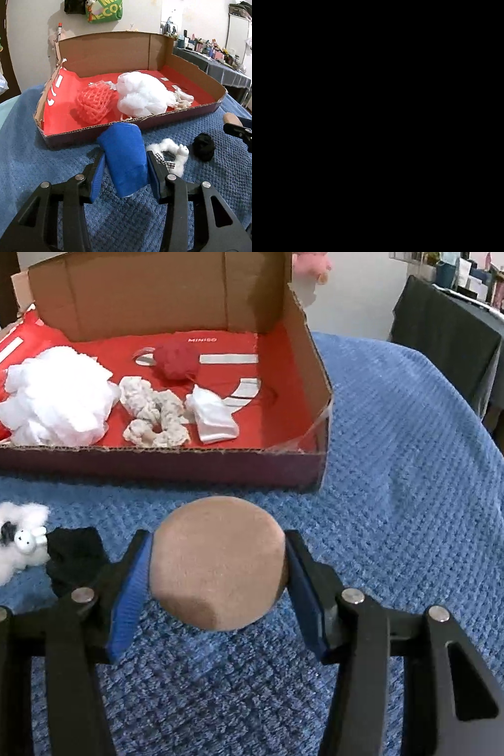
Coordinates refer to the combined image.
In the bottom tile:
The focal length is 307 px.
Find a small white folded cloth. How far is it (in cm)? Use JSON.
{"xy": [213, 416], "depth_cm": 21.4}
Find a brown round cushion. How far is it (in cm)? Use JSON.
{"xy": [221, 563], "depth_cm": 10.5}
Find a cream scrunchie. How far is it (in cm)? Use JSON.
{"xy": [153, 413], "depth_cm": 21.4}
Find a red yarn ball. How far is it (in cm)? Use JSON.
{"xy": [176, 362], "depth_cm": 26.7}
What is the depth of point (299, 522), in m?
0.171
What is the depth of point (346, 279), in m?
1.000
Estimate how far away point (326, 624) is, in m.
0.066
